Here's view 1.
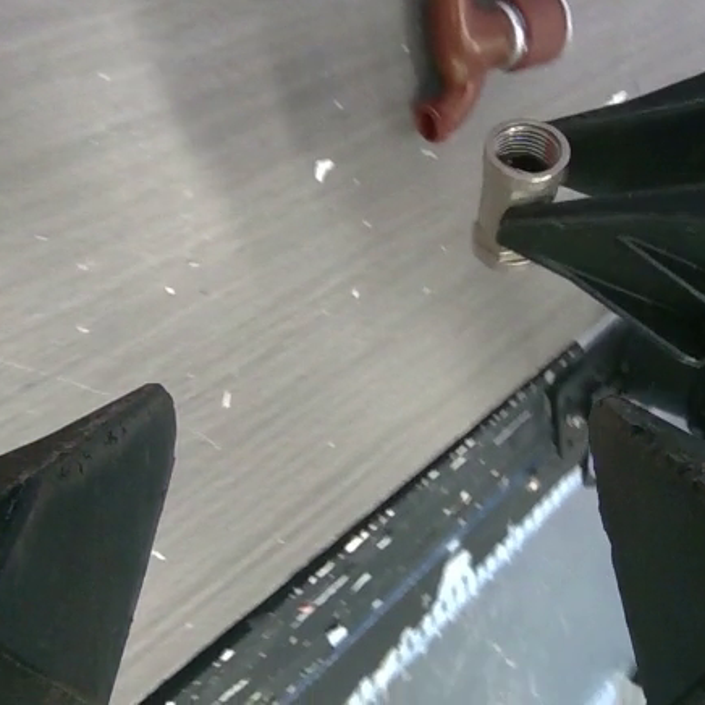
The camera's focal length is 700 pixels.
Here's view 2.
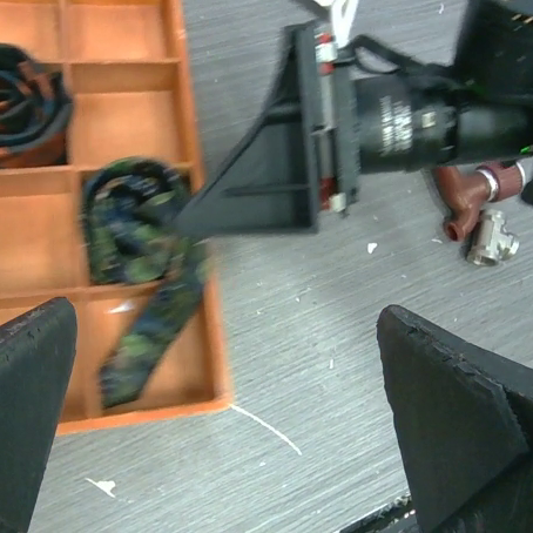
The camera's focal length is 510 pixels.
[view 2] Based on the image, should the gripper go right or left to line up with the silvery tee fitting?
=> Right
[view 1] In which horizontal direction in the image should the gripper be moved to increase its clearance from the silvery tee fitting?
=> Left
